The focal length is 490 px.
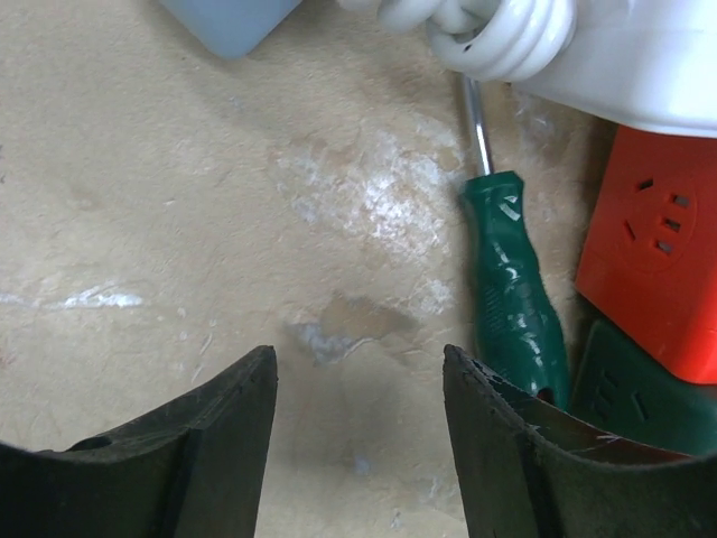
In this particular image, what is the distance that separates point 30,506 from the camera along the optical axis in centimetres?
4.4

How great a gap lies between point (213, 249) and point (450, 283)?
3.11 inches

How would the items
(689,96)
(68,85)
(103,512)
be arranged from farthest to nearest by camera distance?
1. (68,85)
2. (689,96)
3. (103,512)

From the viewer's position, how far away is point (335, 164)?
15.6 cm

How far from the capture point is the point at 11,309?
5.89 inches

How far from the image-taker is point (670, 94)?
0.088 metres

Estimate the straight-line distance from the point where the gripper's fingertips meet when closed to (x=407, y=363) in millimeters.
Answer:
26

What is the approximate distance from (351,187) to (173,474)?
10.8 centimetres

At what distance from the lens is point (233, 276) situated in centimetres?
15.7

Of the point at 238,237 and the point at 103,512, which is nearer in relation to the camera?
the point at 103,512

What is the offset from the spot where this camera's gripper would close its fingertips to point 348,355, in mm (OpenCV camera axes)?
(-4, 1, 17)

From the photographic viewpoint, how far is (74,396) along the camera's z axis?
0.510ft

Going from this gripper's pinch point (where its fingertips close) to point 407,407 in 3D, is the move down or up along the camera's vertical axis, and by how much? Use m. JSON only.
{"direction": "down", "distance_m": 0.020}

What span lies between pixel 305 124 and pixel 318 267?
45mm

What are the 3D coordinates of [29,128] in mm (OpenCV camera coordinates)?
(-97, -41, 144)

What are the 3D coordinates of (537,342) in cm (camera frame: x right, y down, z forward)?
(5.5, 2.2, 14.7)

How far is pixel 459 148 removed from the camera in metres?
0.161

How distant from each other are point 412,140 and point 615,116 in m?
0.070

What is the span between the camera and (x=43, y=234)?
5.83 inches

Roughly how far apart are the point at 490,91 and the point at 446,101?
0.015 metres

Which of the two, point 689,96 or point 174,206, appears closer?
point 689,96

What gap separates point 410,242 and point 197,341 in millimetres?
77

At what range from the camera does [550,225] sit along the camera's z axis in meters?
0.168

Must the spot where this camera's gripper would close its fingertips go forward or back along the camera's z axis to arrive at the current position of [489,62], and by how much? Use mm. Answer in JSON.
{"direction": "back", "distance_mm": 40}

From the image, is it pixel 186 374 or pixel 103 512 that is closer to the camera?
pixel 103 512

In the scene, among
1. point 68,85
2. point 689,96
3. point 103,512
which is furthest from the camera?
point 68,85

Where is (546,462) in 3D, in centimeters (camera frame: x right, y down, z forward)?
(2.6, 2.7, 6.6)
